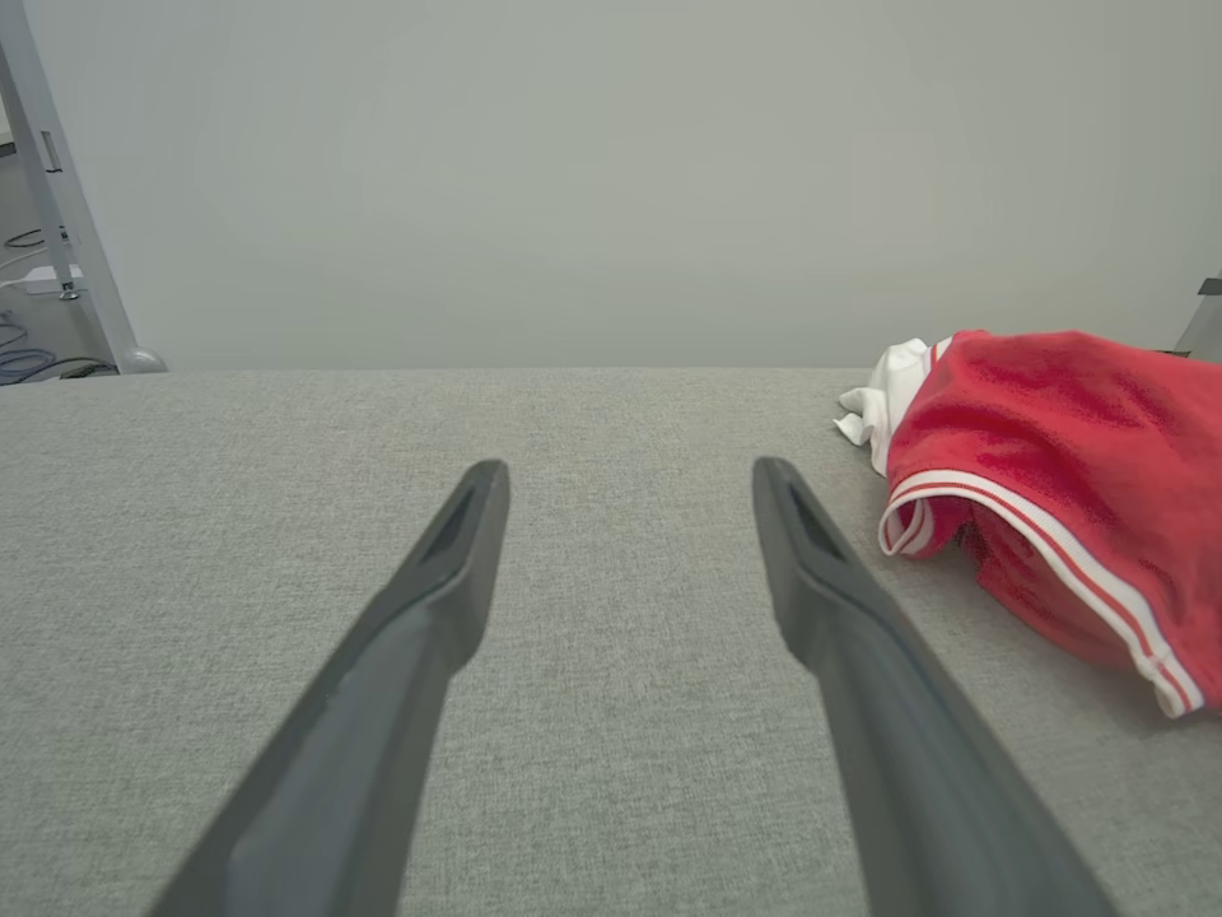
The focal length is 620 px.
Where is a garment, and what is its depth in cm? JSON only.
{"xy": [1085, 454], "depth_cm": 22.1}
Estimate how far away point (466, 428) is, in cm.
33.8
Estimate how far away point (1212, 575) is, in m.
0.20
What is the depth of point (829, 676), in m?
0.07
